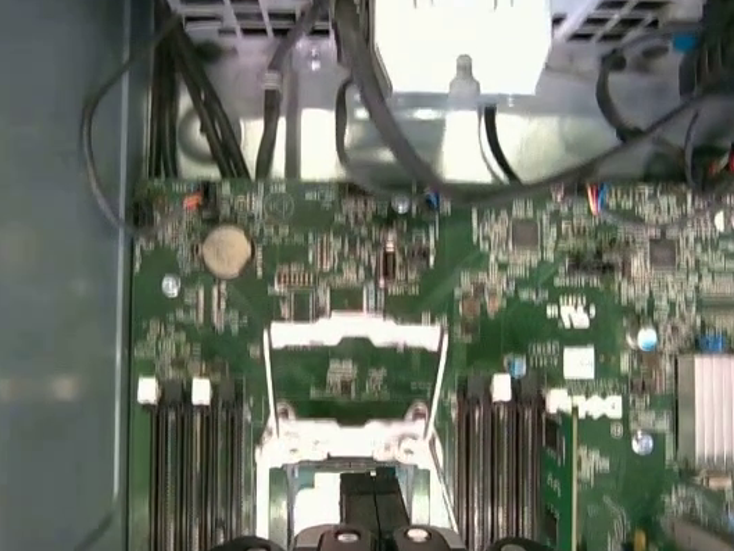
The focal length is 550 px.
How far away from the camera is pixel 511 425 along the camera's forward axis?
0.23 metres

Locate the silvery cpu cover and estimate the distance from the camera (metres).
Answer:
(355, 333), 0.226 metres

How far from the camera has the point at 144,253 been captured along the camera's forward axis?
0.732 feet

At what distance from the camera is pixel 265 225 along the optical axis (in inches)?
8.91

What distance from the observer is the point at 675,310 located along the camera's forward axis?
0.770ft

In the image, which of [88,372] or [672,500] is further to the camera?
[672,500]

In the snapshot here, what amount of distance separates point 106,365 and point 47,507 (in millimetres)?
55

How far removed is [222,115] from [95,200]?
2.72 inches

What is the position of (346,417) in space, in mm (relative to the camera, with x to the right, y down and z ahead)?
(-9, 58, 226)

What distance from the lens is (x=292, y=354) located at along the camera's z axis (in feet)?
0.74

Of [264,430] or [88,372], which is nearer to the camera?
[88,372]

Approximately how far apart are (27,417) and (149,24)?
6.48 inches

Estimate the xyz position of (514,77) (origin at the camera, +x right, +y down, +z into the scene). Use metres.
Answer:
(0.040, -0.054, 0.149)

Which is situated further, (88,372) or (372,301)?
(372,301)

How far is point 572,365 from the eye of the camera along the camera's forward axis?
0.759ft

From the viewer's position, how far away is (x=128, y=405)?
0.22m

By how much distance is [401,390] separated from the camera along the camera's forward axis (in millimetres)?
228

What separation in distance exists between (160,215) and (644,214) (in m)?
0.20
